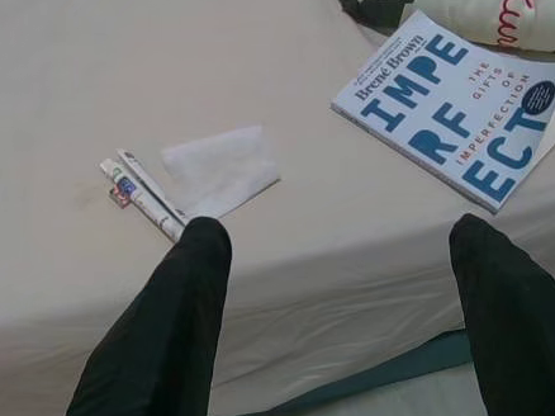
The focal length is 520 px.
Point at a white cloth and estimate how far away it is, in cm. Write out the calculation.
Location: (222, 170)
Edge pixels: (176, 188), (273, 159)
Size in the image = sqrt((273 - 176)^2 + (188 - 159)^2) = 101 px
Real size ≈ 9.2 cm
Depth = focal length * real size / size in the image = 520 * 9.2 / 101 = 47.4 cm
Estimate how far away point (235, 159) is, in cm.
48.2
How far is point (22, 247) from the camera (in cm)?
44.5
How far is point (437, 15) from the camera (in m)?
0.548
